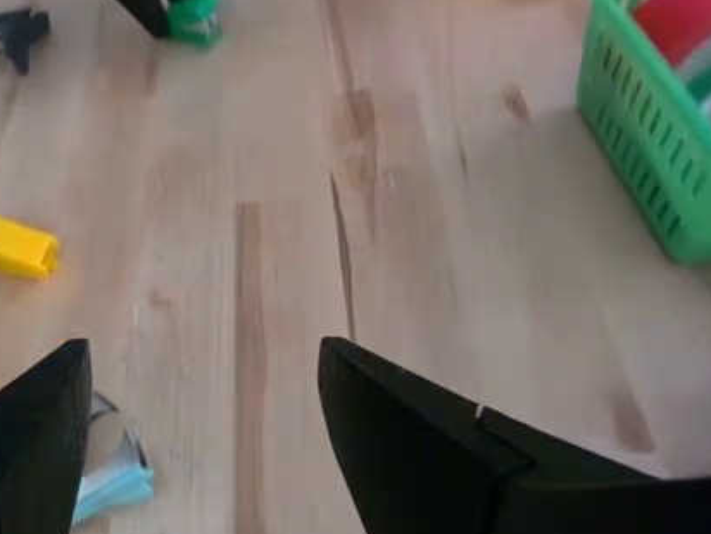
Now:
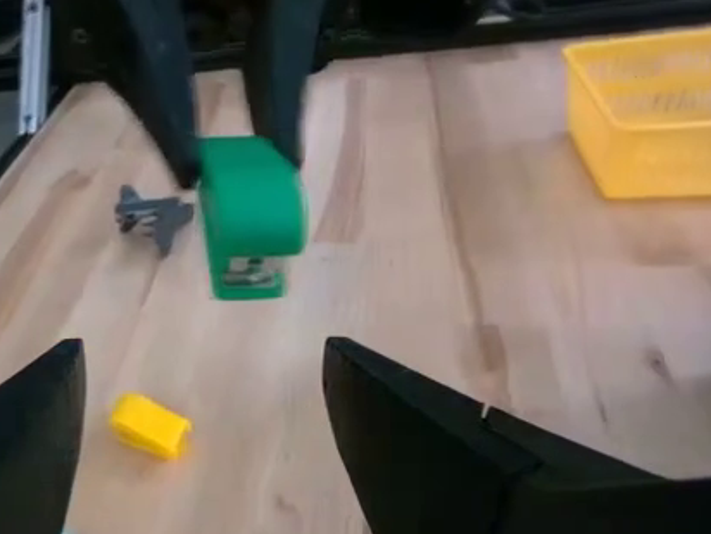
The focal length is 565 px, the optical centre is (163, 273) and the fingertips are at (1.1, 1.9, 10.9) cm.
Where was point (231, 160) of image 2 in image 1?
out of view
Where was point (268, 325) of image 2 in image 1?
[138, 125]
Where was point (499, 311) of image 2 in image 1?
[369, 75]
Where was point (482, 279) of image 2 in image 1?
[353, 44]
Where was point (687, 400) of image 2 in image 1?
[540, 134]
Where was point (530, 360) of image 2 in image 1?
[396, 116]
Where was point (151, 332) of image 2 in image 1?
[14, 155]
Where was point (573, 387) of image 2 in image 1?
[437, 138]
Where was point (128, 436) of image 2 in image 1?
out of view
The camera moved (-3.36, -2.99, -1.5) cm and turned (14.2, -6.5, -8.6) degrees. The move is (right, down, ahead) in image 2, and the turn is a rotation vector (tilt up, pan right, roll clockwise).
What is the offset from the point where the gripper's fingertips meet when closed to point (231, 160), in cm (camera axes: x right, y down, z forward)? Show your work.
In image 1: out of view, so can't triangulate
Depth ≈ 11.8 cm
Right of the camera = (x - centre x) · depth / focal length = (231 - 163) · 11.8 / 565 = 1.4 cm
Down from the camera = (y - centre y) · depth / focal length = (160 - 273) · 11.8 / 565 = -2.4 cm
Offset = (right, down, depth) - fingertips = (1.4, -2.4, 11.8) - (1.1, 1.9, 10.9) = (0.3, -4.3, 0.9) cm
Would closing now pinch that exact spot? no
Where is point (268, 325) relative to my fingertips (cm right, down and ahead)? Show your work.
In image 1: (138, 125)
Lens distortion: small
With the camera's turn undone = (138, 125) rotated by (-14.2, 6.5, 8.6) degrees = (213, 270)
Disparity in x = 213 - 268 = -55 px
Pixels from centre = 213 - 163 = 50 px
Depth = (focal length · move right - pixels from centre · move ahead) / disparity = (565 · (-3.36) - 50 · (-1.5)) / (-55) = (-1898.4 - (-75)) / (-55) = -1823.4 / (-55) = 33.2 cm
Right of the camera = (x - centre x) · depth / focal length = (268 - 163) · 33.2 / 565 = 6.2 cm
Down from the camera = (y - centre y) · depth / focal length = (325 - 273) · 33.2 / 565 = 3.1 cm
Offset = (right, down, depth) - fingertips = (6.2, 3.1, 33.2) - (1.1, 1.9, 10.9) = (5.1, 1.2, 22.3) cm
Would closing now pinch that exact spot? no
